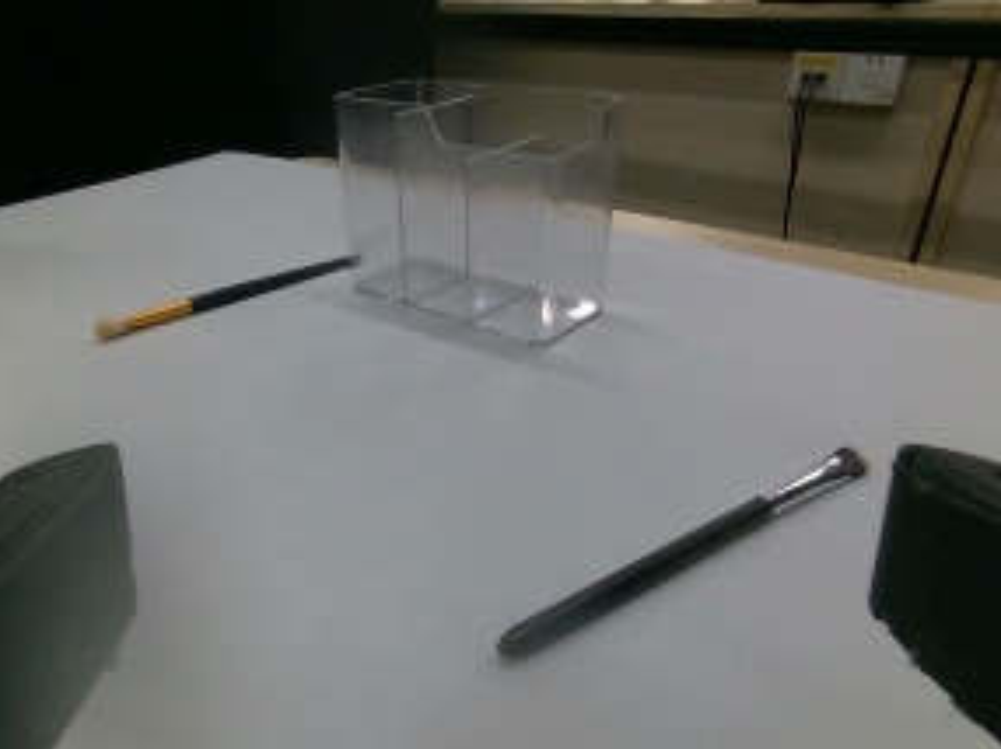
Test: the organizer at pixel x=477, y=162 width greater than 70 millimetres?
Yes.
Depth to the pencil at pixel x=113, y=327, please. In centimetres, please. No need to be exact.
37 centimetres.
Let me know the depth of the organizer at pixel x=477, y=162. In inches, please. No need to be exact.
13 inches.
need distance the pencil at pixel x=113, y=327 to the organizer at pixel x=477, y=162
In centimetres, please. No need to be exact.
19 centimetres.
